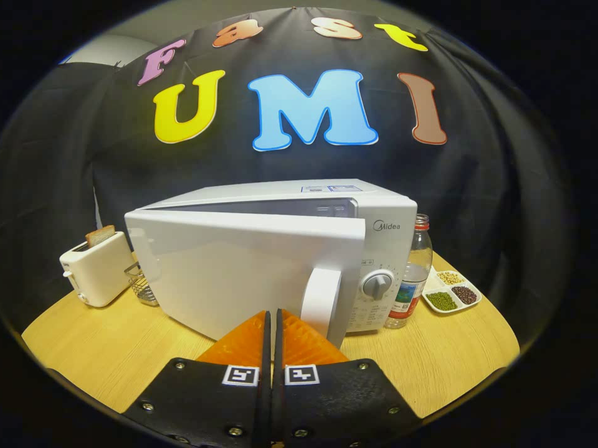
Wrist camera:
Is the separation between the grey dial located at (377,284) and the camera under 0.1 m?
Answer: No.
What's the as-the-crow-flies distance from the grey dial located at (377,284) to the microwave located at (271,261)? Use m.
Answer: About 0.148 m.
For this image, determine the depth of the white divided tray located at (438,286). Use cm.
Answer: About 36.3 cm.
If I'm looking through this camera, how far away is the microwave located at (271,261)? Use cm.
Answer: About 14.8 cm.
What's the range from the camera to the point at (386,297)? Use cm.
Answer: About 24.2 cm.
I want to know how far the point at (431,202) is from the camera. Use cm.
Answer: About 52.7 cm.
